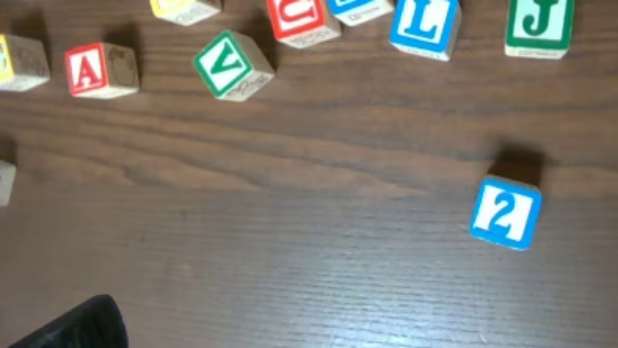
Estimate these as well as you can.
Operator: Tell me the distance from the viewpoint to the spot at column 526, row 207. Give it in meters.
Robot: I'd estimate 0.239 meters.
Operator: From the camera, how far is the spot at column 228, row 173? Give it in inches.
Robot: I'd say 13.1 inches.
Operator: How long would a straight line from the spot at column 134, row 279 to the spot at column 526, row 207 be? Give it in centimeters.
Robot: I get 26.2 centimeters.
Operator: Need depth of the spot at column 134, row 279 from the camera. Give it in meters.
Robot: About 0.366 meters from the camera.
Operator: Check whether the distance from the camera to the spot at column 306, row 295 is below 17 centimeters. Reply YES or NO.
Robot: NO
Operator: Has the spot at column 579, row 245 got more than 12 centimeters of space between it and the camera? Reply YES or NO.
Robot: YES
